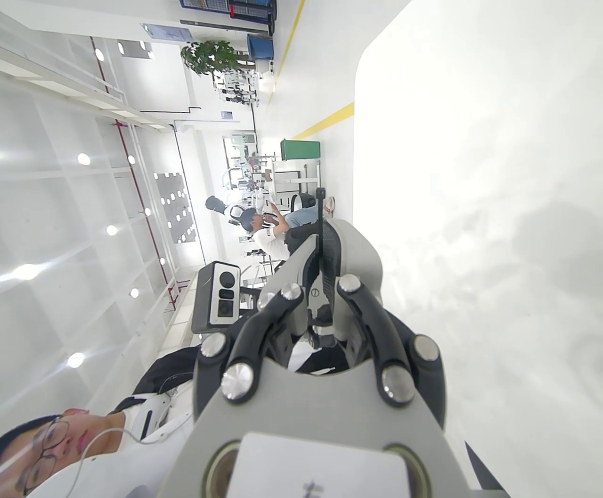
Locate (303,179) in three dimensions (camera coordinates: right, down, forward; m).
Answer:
(-0.209, -0.699, 2.753)

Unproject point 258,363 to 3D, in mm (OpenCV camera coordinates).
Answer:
(-18, 39, 63)

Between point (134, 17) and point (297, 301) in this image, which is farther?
point (134, 17)

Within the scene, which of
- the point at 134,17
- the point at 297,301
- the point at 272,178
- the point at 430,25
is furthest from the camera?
the point at 134,17

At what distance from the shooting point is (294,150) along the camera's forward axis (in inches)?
99.45

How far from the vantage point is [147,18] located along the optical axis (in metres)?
3.443

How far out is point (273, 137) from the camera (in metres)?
5.038

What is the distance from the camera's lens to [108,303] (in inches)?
166.49

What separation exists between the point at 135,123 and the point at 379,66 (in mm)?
7455

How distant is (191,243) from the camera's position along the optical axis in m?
6.302

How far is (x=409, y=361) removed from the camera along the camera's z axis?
6.6 centimetres

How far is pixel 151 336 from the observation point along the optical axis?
5072 mm

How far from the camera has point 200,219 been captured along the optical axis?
628.3cm

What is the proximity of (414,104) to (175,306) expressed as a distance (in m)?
7.430

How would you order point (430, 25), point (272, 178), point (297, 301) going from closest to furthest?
point (297, 301) < point (430, 25) < point (272, 178)

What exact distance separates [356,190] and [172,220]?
7089 mm

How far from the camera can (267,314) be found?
77mm

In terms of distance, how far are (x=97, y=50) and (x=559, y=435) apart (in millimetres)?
8011

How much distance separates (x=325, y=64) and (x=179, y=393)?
276.7cm

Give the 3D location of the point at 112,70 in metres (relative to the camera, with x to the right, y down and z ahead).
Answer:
(-4.835, -3.775, 4.879)

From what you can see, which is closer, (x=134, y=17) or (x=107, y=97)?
(x=134, y=17)

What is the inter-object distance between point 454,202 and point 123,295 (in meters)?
6.414

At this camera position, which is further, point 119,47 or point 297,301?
point 119,47
